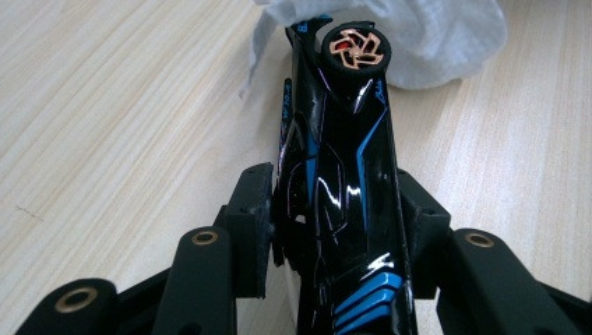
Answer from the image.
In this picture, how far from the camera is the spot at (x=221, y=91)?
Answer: 175 mm
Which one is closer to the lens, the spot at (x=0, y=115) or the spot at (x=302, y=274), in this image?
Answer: The spot at (x=302, y=274)
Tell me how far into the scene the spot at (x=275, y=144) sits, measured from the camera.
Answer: 157 mm
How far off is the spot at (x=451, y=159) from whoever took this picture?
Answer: 146 mm
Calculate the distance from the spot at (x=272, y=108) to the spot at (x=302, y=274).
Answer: 110 mm
